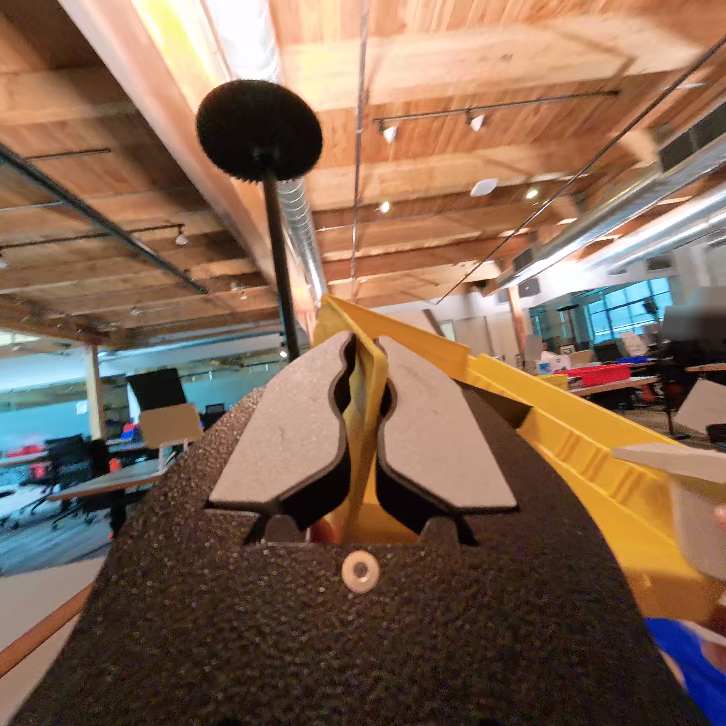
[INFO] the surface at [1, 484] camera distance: 4.18 meters.
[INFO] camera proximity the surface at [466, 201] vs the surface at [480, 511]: The surface at [480, 511].
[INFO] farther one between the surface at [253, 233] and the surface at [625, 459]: The surface at [253, 233].
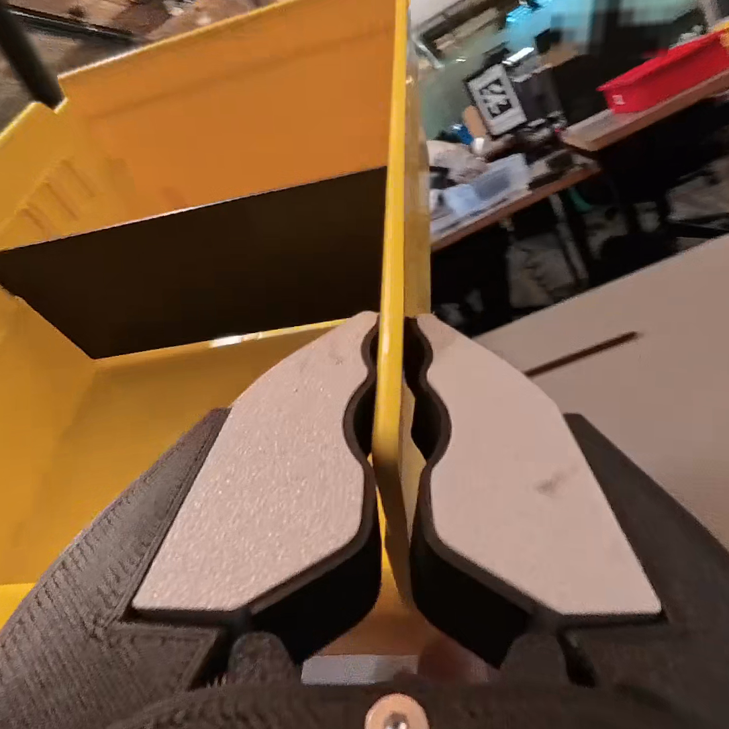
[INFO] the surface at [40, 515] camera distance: 0.25 meters.
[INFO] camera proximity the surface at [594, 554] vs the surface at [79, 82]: The surface at [594, 554].
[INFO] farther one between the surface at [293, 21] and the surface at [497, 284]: The surface at [497, 284].
